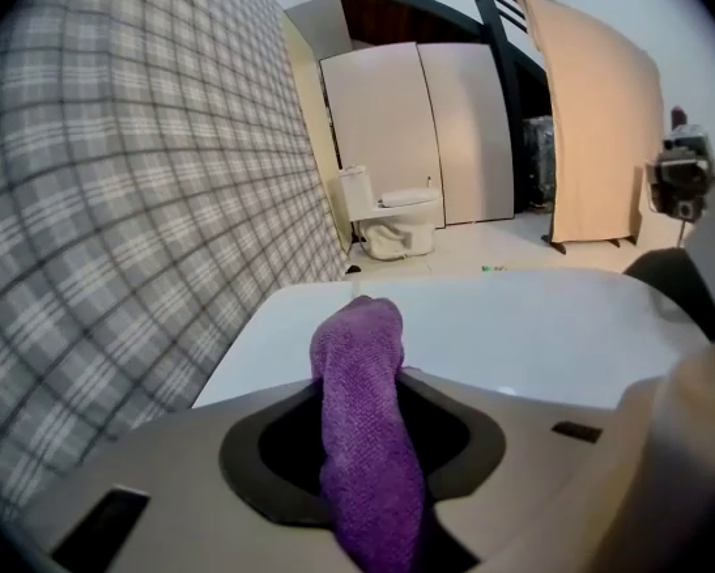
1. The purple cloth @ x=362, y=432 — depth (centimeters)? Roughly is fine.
Maybe 7 cm.
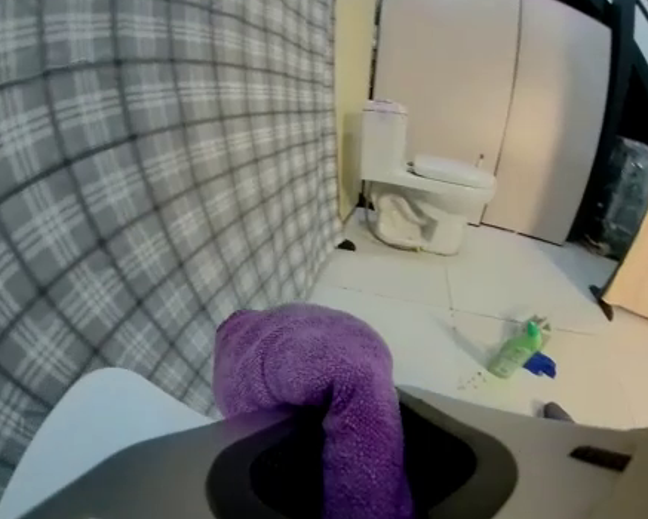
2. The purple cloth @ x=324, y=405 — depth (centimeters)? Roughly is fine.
Maybe 8 cm.
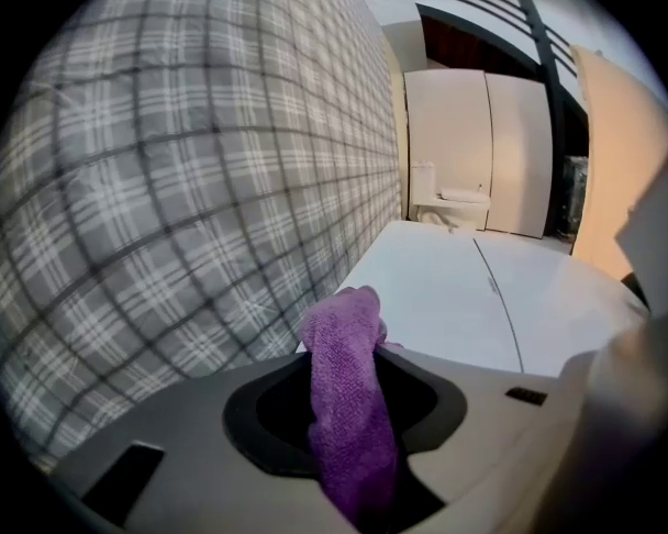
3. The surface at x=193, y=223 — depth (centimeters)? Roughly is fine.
Maybe 13 cm.
